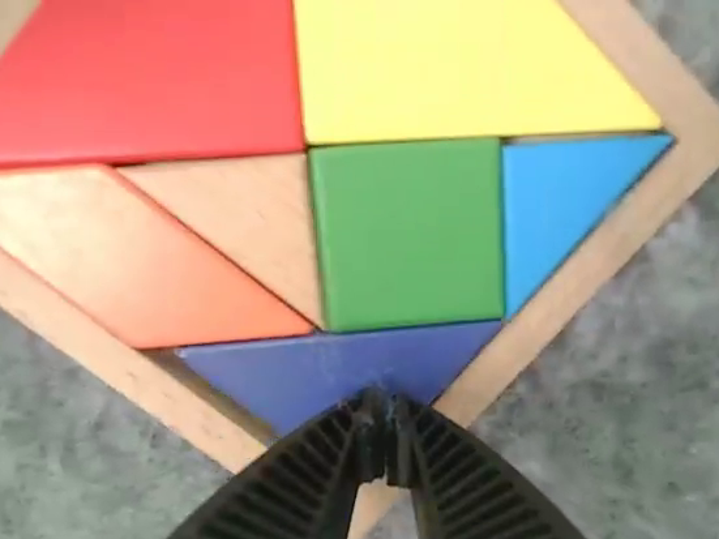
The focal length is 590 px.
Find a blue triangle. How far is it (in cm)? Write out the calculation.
Position in the image: (564, 185)
Opposite edges: (504, 150), (591, 229)
Size in the image = sqrt((591 - 504)**2 + (229 - 150)**2) = 118 px
Real size ~ 2.4 cm
Depth = focal length * real size / size in the image = 590 * 2.4 / 118 = 12.0 cm
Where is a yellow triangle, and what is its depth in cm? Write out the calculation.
Position in the image: (393, 68)
Opposite edges: (300, 72), (608, 60)
Size in the image = sqrt((608 - 300)**2 + (72 - 60)**2) = 308 px
Real size ~ 5.6 cm
Depth = focal length * real size / size in the image = 590 * 5.6 / 308 = 10.7 cm
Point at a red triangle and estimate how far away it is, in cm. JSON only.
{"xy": [111, 81], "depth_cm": 10.4}
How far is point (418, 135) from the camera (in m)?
0.109
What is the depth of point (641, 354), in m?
0.135
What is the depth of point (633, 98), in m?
0.112
